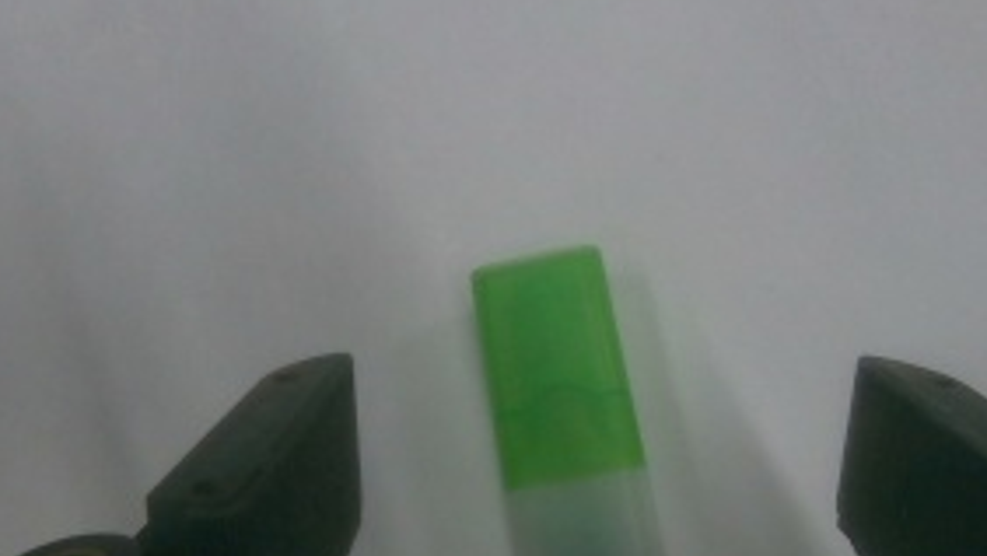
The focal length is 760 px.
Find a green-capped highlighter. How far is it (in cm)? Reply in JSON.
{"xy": [572, 456], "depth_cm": 12.6}
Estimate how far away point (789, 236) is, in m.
0.148
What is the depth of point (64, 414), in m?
0.158
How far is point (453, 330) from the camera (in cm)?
15.2
